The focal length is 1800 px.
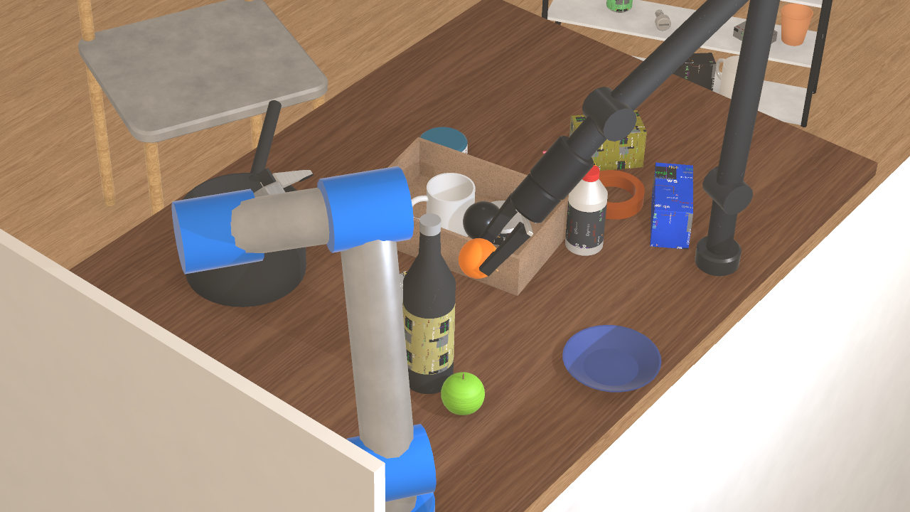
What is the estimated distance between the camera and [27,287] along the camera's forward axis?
7.981 feet

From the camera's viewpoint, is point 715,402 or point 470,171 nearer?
point 715,402

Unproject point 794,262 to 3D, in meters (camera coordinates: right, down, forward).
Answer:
(0.780, 0.016, 4.137)

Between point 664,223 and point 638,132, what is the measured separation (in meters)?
0.22

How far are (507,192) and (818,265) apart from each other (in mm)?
735

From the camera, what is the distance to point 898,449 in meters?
3.19

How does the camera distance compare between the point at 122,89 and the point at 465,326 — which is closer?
the point at 465,326

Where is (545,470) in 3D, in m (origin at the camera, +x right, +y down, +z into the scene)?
(0.129, 0.305, 2.565)

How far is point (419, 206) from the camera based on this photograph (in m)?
3.02

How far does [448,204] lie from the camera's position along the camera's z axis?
2906 mm

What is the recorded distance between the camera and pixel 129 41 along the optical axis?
3955mm

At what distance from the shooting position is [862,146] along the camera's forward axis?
14.738ft

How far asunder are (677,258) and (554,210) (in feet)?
0.71

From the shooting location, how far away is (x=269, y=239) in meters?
2.29

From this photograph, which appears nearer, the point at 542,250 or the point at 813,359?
the point at 813,359

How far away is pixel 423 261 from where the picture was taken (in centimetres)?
254.8

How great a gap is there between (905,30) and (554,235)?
7.666 feet
